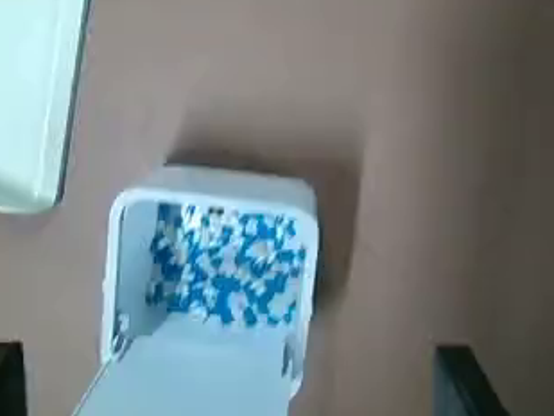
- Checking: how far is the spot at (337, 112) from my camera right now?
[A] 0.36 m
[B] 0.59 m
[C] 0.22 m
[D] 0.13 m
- B
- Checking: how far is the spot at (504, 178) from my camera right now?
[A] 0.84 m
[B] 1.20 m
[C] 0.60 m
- C
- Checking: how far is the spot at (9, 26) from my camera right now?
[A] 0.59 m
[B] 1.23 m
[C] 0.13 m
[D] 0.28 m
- A
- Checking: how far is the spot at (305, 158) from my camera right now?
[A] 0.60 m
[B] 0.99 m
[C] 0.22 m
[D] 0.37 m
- A
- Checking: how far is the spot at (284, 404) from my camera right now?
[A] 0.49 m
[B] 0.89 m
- A
